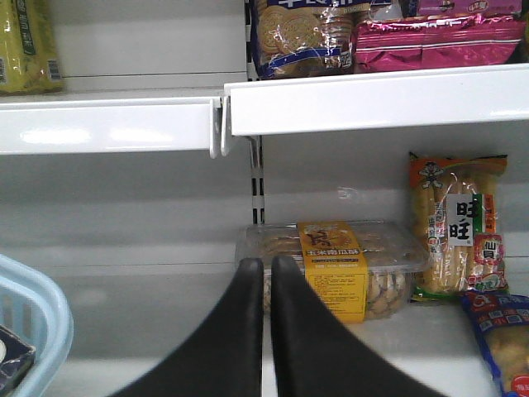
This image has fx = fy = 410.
> Is the fingertip distance to the light blue slotted plastic basket at <35, 312> shorter than 42 cm? Return a boolean.
true
> how far do I still have to push forward to be even with the yellow label at <335, 260>
Tell me briefly.
About 33.3 cm along the axis.
> The yellow label at <335, 260> sideways from the fingers: how far? Tell me briefly.
9.1 cm right or so.
